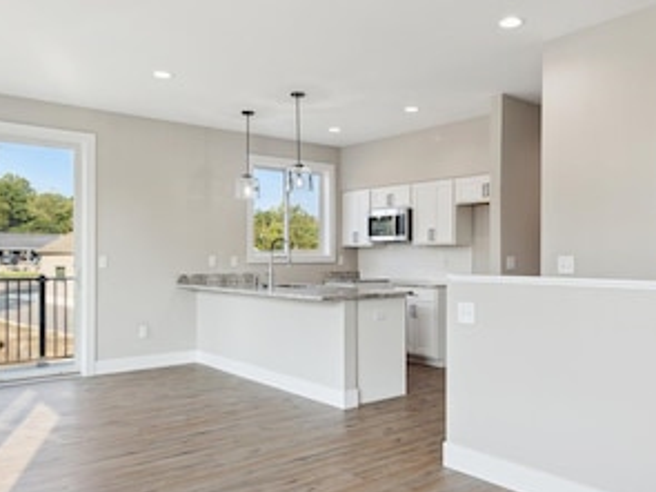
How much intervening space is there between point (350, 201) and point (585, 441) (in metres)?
5.55

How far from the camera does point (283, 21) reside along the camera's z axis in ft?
13.2

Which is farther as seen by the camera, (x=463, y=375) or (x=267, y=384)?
(x=267, y=384)

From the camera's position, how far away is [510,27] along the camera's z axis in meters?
4.00

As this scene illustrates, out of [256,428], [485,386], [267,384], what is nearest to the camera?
[485,386]

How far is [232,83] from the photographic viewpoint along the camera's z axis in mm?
5391

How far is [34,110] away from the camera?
6.09 m

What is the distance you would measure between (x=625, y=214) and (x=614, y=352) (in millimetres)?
1263

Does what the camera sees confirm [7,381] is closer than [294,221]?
Yes

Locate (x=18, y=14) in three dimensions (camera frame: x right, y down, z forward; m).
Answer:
(-1.88, -1.39, 4.00)

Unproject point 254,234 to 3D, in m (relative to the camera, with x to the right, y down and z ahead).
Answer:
(-0.87, -0.10, 7.54)

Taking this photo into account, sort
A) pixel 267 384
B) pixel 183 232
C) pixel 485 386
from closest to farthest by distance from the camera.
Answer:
pixel 485 386 → pixel 267 384 → pixel 183 232

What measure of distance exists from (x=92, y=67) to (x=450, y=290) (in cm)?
339

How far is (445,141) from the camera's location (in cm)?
687

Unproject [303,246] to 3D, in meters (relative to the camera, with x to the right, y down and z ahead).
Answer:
(-0.30, 0.03, 8.06)

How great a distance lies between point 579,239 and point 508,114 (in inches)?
82.2

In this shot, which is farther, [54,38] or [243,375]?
[243,375]

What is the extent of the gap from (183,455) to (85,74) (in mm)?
3232

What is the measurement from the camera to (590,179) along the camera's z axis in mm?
3840

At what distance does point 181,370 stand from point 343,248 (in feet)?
9.17

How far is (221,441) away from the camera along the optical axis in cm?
397

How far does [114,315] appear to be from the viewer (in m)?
6.41

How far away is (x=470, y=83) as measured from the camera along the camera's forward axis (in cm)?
528
